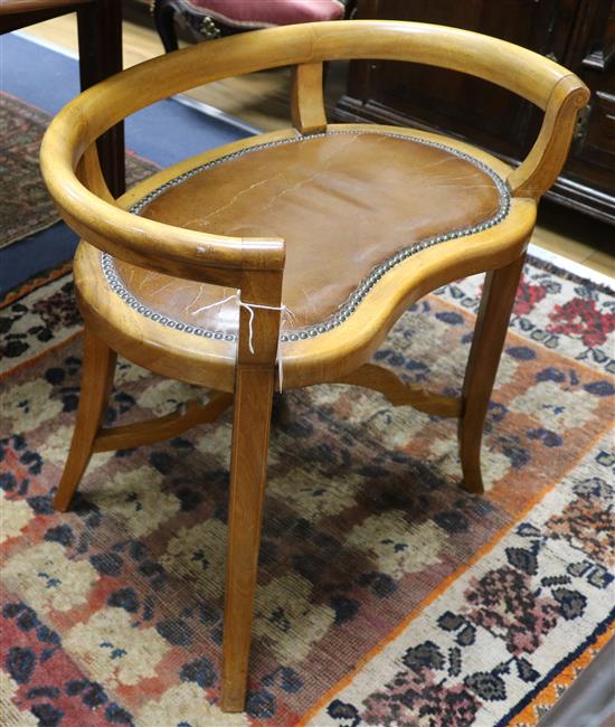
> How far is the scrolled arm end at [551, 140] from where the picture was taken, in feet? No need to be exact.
I'd say 6 feet.
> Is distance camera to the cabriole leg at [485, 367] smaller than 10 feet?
yes
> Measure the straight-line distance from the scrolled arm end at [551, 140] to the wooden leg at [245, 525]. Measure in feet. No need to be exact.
The distance is about 2 feet.
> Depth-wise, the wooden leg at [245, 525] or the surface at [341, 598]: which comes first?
The nearer one is the wooden leg at [245, 525].
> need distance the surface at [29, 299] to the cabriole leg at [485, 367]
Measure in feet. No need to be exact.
My estimate is 3 feet.
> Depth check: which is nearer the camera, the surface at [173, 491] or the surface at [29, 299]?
The surface at [173, 491] is closer to the camera.
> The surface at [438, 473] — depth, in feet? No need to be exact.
That's 7 feet.
